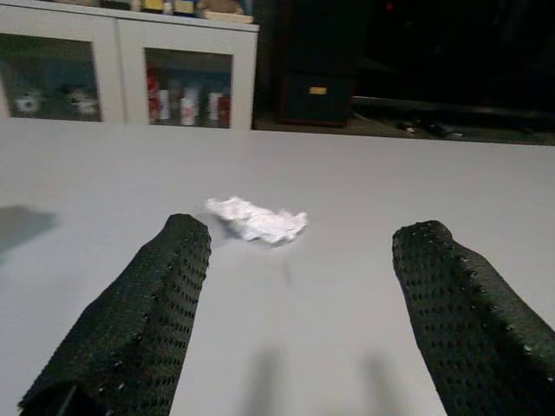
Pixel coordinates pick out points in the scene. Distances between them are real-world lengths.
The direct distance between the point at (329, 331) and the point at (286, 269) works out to 7.0 cm.
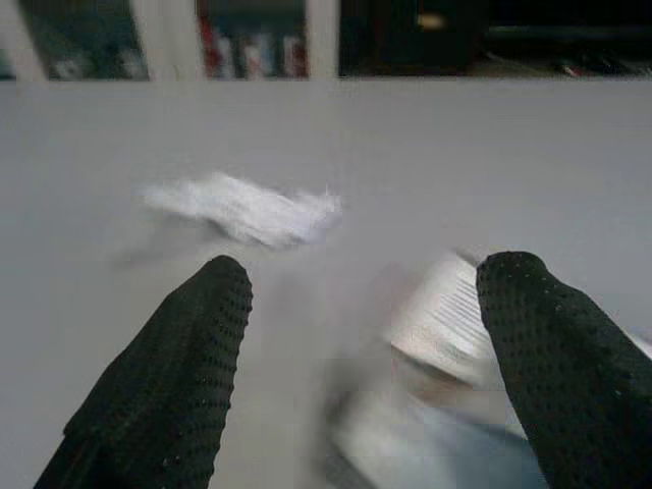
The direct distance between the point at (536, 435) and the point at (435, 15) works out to 100.6 cm.
